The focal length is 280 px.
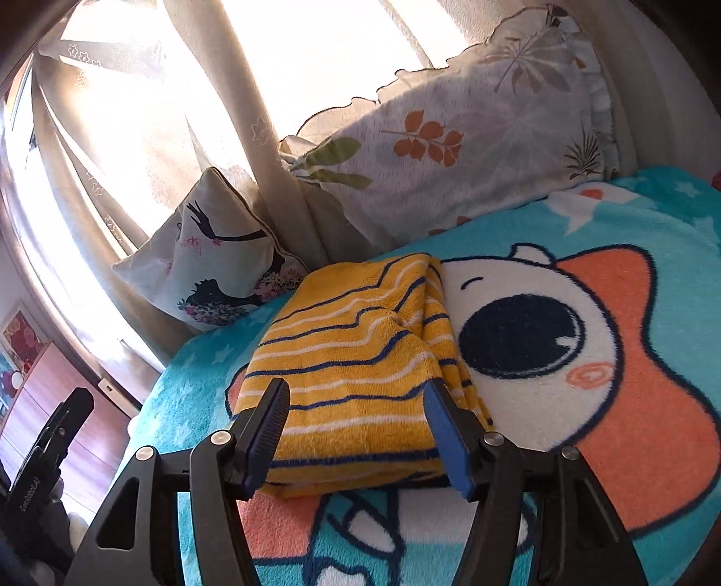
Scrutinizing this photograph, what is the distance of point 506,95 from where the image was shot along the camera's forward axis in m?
0.208

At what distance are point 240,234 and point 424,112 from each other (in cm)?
29.7

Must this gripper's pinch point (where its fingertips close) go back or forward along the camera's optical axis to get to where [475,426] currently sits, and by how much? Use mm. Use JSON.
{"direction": "back", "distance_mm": 50}

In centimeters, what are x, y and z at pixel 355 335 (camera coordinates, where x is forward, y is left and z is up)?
(21.7, 0.1, -2.0)

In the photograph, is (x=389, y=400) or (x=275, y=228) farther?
(x=275, y=228)

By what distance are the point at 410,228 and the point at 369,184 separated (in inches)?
3.46

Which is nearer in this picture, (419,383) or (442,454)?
(442,454)

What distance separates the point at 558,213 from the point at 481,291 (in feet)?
0.510

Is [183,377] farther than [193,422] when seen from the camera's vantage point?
Yes

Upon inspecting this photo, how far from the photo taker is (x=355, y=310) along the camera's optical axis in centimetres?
22.6

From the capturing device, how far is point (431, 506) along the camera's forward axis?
13.3 centimetres

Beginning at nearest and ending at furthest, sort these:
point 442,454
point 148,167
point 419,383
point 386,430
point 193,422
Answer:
point 442,454 < point 386,430 < point 419,383 < point 193,422 < point 148,167

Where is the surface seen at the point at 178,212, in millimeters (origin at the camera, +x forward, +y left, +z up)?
(351, 280, 155)

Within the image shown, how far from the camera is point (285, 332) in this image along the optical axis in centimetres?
25.9

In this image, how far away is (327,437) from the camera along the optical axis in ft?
0.452

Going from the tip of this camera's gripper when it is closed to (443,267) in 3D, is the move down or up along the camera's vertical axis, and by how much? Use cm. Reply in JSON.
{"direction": "up", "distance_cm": 8.6}

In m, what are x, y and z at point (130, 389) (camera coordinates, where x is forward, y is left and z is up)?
(0.904, 1.019, -0.356)

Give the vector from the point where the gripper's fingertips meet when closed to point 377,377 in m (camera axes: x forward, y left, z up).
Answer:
(0.046, -0.013, -0.006)

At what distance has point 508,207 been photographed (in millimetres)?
308

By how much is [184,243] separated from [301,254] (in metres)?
0.207

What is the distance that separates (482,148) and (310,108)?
9.10 inches

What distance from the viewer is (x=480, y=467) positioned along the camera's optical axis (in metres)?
0.064

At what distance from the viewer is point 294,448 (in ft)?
0.474

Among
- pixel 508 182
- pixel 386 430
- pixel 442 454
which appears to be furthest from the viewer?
pixel 508 182

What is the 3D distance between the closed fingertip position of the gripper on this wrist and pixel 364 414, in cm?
2.1

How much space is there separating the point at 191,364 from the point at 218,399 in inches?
8.27

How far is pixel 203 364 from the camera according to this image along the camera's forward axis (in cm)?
47.0
